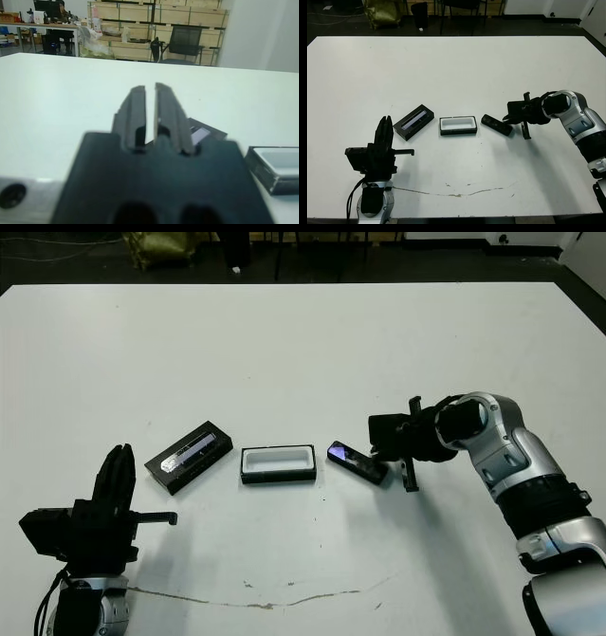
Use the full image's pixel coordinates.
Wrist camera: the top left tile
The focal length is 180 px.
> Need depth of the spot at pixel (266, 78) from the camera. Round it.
58 centimeters
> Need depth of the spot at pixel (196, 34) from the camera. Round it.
291 centimeters
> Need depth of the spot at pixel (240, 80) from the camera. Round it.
55 centimeters
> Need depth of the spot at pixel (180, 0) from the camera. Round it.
303 centimeters
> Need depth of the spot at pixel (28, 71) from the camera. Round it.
51 centimeters
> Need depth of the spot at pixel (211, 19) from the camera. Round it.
301 centimeters
